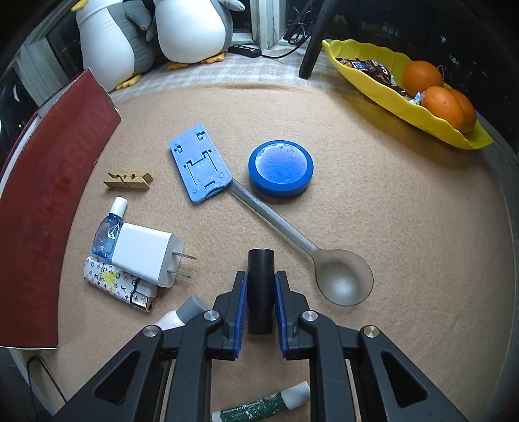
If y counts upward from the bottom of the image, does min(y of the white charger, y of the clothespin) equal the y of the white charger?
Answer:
yes
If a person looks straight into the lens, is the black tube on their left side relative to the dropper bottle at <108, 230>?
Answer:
yes
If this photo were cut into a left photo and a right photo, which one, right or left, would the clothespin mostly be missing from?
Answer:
right
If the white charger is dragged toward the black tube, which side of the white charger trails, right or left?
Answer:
left
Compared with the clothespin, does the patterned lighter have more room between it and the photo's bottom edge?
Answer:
no
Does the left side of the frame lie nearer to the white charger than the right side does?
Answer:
yes
